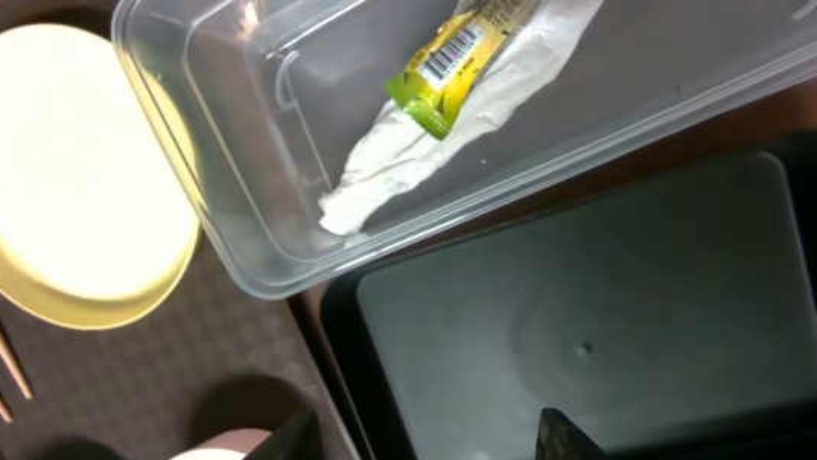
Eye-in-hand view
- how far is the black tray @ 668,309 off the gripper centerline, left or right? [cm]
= right: 13.9
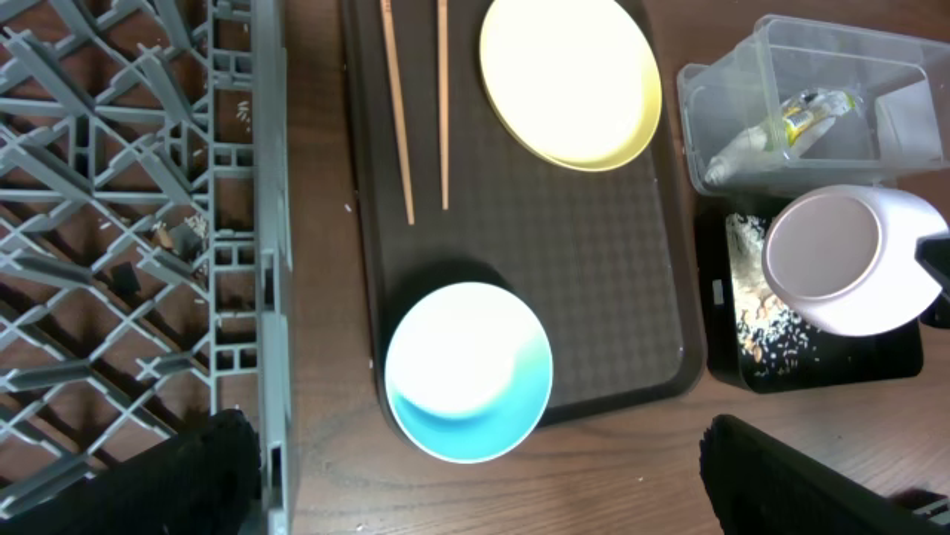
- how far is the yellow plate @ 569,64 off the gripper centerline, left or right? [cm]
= right: 8.3
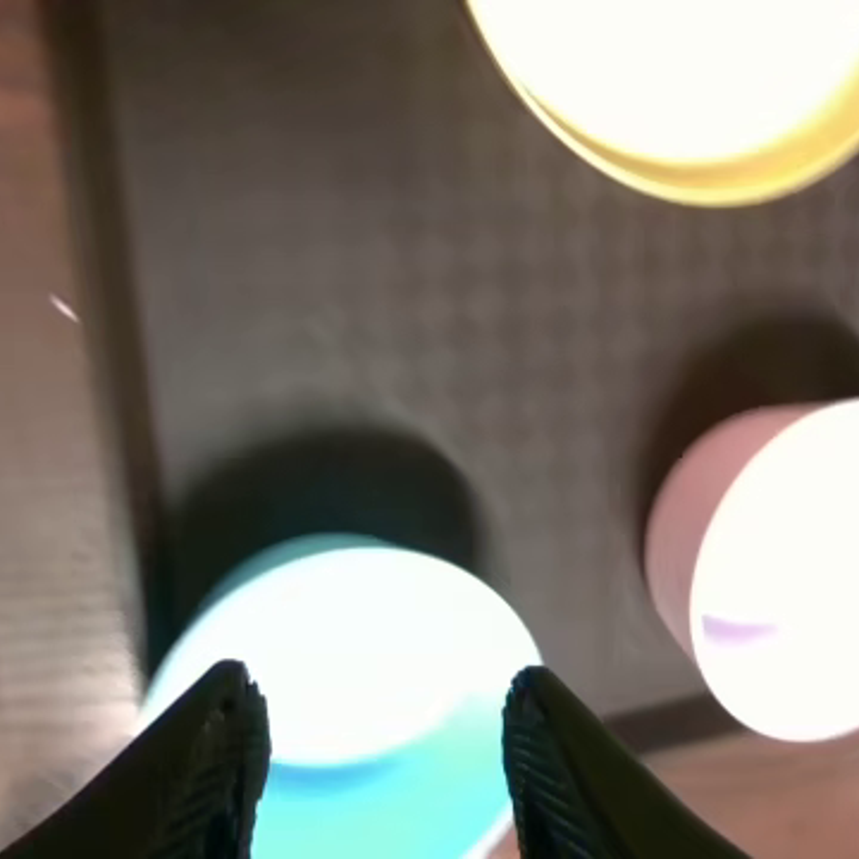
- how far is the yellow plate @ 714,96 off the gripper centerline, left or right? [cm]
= right: 11.2
